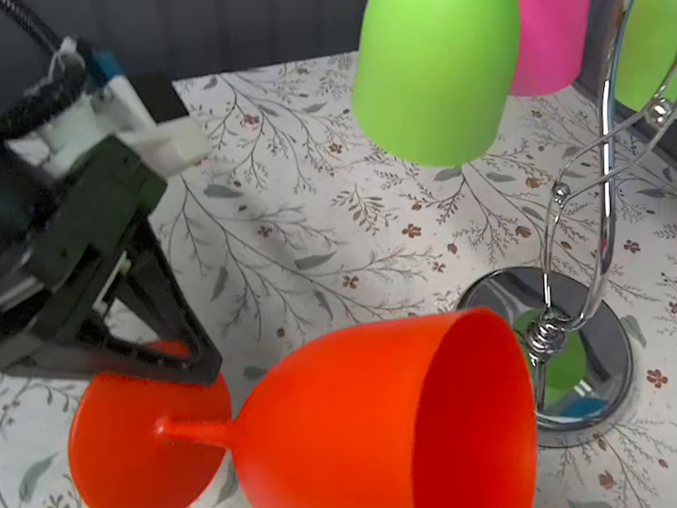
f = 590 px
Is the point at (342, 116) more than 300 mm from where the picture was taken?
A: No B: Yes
B
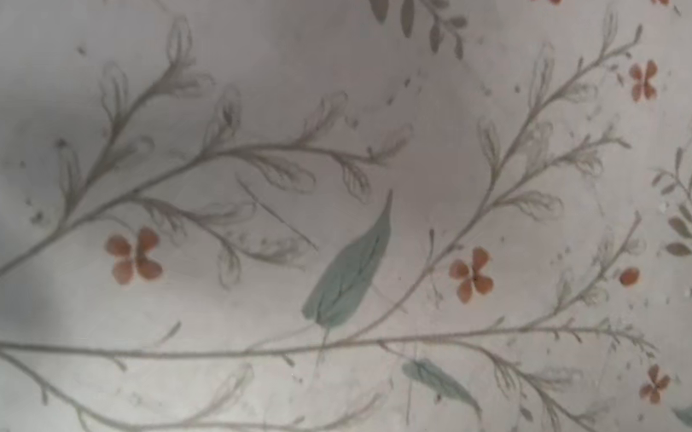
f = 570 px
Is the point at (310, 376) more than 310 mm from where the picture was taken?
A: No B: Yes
A
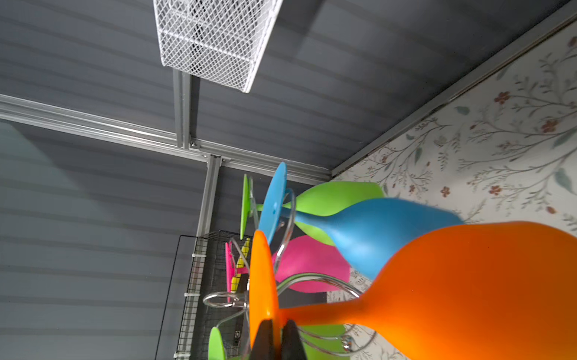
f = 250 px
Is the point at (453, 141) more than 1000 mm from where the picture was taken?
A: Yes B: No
B
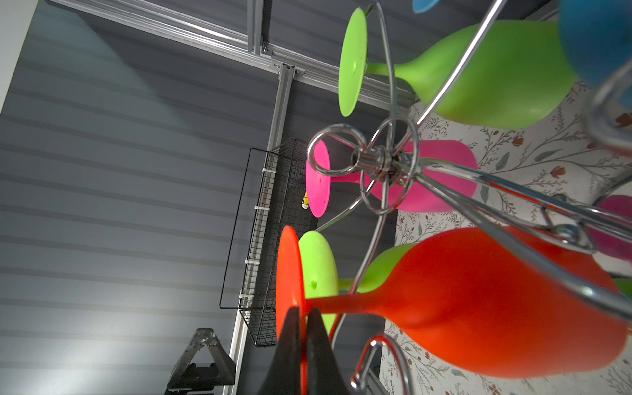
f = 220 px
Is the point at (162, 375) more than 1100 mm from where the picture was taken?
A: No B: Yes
A
